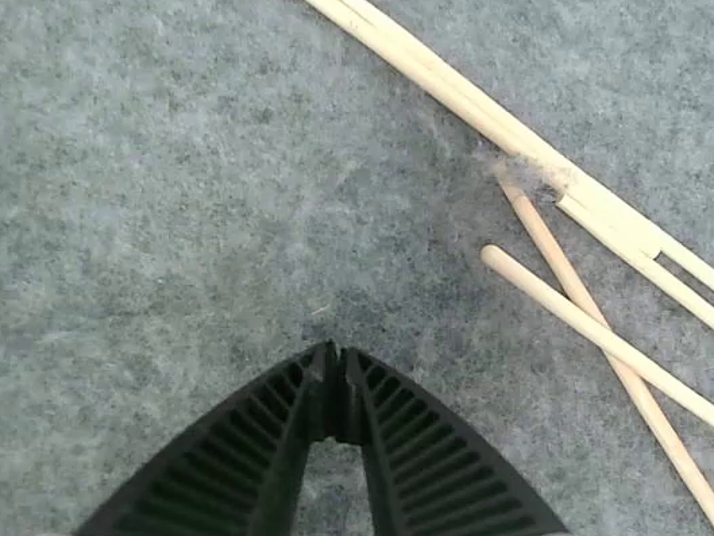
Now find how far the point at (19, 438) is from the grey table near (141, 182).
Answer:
About 2.6 inches.
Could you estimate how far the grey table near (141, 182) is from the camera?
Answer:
Its depth is about 6.2 inches.
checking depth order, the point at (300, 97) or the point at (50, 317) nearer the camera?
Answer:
The point at (50, 317) is closer.
